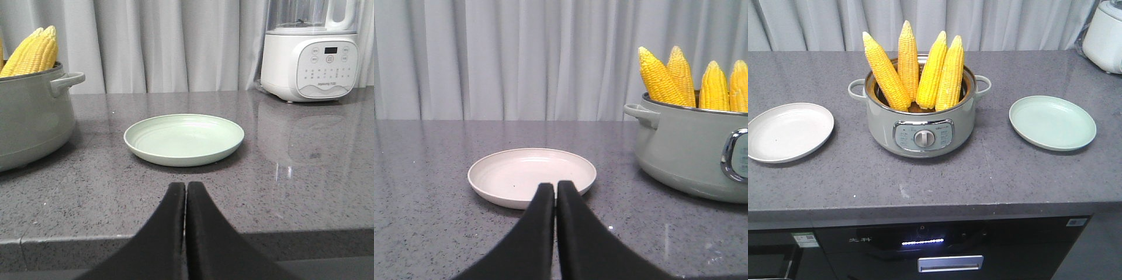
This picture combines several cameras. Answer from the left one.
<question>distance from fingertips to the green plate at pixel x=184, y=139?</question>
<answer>About 38.2 centimeters.</answer>
